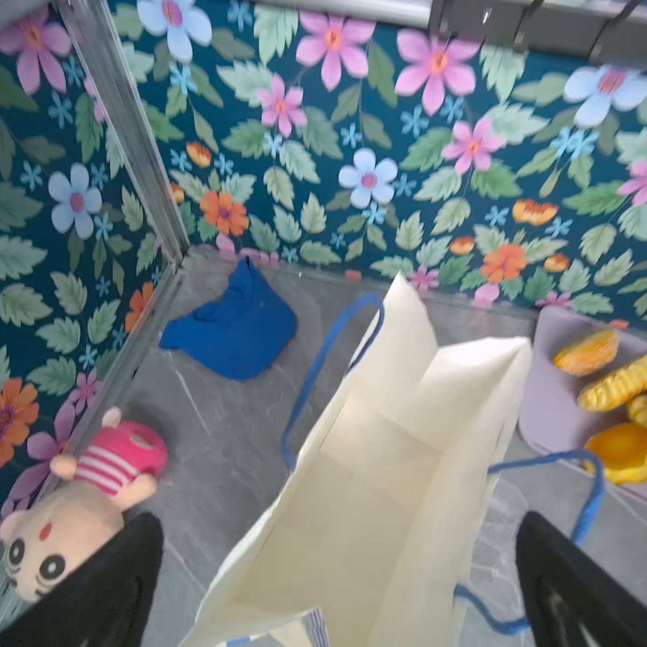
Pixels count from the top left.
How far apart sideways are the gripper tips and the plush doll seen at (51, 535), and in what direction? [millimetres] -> left: 280
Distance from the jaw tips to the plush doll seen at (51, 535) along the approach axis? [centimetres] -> 17.2
